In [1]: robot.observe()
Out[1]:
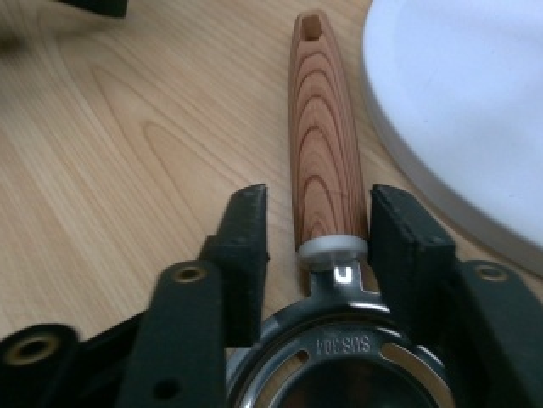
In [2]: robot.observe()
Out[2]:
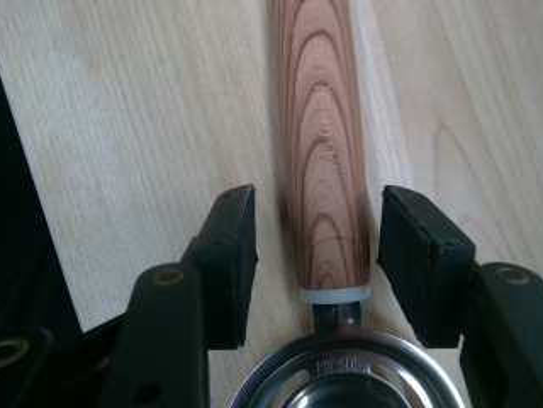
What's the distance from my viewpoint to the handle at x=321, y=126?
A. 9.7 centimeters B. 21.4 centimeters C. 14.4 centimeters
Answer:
A
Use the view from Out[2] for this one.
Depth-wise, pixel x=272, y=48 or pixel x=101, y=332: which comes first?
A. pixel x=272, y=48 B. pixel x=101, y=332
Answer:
B
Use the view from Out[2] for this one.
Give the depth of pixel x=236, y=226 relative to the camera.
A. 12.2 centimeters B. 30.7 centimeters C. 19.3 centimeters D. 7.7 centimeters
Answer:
D
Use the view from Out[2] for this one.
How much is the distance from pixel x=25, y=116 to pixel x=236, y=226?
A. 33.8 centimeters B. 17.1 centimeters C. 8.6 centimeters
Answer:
C
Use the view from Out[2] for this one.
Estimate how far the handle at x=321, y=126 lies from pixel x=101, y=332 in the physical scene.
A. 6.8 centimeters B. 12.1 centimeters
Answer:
A
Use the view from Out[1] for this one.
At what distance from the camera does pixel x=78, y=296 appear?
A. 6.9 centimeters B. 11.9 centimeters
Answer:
B
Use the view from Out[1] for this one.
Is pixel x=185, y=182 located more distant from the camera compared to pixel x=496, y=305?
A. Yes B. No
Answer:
A
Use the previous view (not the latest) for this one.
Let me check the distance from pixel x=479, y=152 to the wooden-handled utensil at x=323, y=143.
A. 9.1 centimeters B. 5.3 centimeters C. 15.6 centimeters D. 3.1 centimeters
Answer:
B
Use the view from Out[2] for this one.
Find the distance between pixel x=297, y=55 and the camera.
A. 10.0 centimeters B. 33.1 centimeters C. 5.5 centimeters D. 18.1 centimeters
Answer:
A
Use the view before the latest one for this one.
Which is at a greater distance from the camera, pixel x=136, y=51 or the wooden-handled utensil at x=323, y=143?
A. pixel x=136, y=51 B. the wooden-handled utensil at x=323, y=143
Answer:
A
